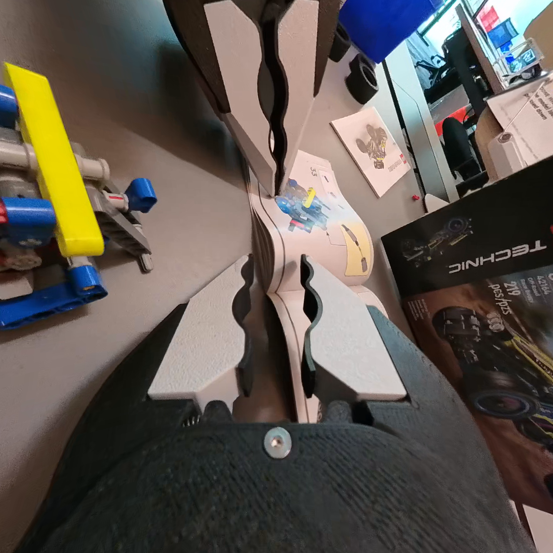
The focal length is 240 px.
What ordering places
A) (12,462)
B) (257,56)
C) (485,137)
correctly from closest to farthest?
(12,462), (257,56), (485,137)

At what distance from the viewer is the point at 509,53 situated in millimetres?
1412

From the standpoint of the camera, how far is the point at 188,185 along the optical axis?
0.152 m

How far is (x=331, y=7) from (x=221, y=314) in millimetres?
171

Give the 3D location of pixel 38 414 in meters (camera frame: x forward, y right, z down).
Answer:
(0.089, -0.090, 0.052)

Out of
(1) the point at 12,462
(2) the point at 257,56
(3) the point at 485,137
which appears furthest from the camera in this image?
(3) the point at 485,137

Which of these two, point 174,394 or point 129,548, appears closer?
point 129,548

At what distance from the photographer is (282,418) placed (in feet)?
0.464

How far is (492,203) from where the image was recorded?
0.593ft

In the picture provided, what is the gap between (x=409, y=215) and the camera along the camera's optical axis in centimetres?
32.3

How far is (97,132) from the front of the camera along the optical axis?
13.0cm

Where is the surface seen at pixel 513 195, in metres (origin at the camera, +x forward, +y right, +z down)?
(0.171, 0.171, -0.058)

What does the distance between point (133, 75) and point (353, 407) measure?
0.217 meters

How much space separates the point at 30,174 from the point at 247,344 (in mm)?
75

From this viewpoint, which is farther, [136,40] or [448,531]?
[136,40]

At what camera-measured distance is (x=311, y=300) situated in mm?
101

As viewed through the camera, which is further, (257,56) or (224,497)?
(257,56)

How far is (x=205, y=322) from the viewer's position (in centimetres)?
8.4

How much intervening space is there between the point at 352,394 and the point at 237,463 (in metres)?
0.033

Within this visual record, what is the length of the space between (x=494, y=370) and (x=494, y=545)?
0.215 meters

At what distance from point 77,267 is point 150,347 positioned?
3.9cm

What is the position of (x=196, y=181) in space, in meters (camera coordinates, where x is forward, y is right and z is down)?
(0.155, -0.052, -0.062)

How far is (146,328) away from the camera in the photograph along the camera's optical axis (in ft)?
0.382
